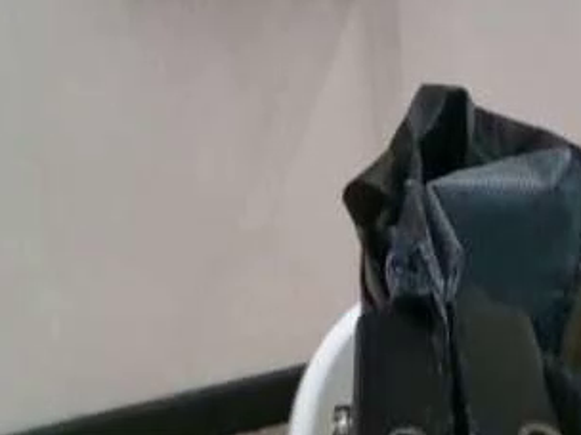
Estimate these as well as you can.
**Question:** Checking: how far is the point at (545, 37) from my camera right now (centimeters)?
**Answer:** 61.2

**Question:** Tell me the distance from the viewpoint to the point at (220, 134). (in centimeters)
**Answer:** 58.1

**Question:** What is the Euclidean distance between the point at (545, 37) and the point at (257, 241) (centimeters)?
**Answer:** 32.9

